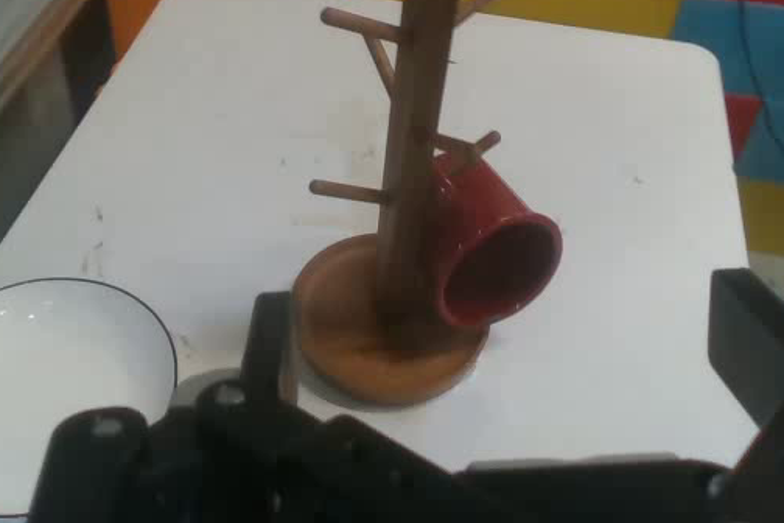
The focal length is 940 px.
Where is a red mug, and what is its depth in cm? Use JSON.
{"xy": [504, 276], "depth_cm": 68.7}
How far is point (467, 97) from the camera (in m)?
0.913
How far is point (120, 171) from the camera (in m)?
0.814
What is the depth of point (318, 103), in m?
0.896
